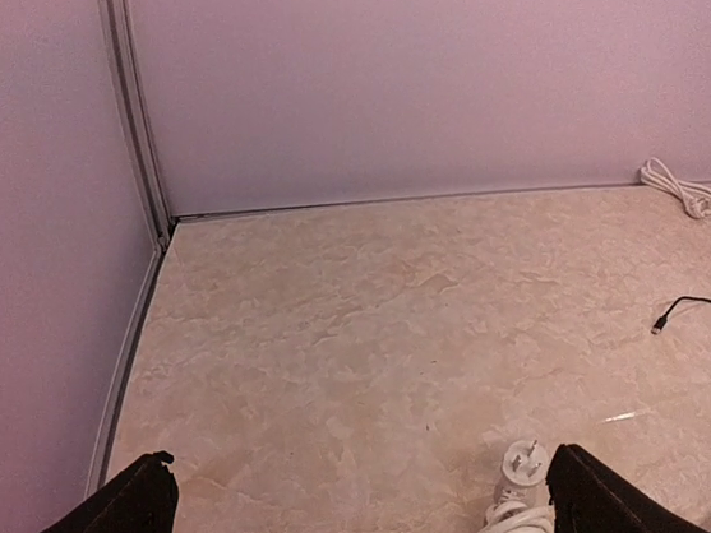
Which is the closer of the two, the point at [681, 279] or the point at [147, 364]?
point at [147, 364]
